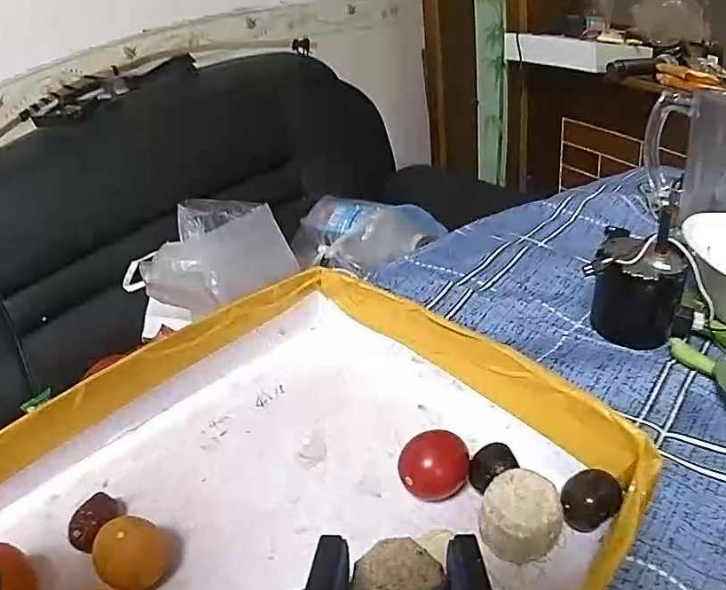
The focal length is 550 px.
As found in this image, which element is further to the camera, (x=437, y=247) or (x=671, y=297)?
(x=437, y=247)

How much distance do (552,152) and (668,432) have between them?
95.0 centimetres

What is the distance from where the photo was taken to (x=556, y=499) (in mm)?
191

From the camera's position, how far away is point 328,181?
3.673 ft

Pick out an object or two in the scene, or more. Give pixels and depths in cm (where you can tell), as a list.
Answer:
- glass mug (724,155)
- black pot (635,310): 30.4 cm
- red tomato (433,463): 21.8 cm

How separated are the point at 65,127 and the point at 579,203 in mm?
845

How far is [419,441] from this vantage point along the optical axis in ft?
0.741

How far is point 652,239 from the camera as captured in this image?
304 millimetres

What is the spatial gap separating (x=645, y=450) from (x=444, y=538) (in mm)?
98

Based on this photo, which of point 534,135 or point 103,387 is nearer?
point 103,387

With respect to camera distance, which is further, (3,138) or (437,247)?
(3,138)

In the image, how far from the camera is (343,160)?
3.765ft

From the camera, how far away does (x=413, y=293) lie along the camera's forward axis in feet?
1.225

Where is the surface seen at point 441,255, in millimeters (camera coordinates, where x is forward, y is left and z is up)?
(424, -60, 32)

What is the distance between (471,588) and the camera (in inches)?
3.43

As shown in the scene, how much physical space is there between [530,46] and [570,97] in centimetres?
12.8

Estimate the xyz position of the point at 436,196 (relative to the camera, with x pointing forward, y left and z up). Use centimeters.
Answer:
(113.9, -15.0, 21.1)

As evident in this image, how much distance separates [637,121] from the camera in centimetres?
86.8
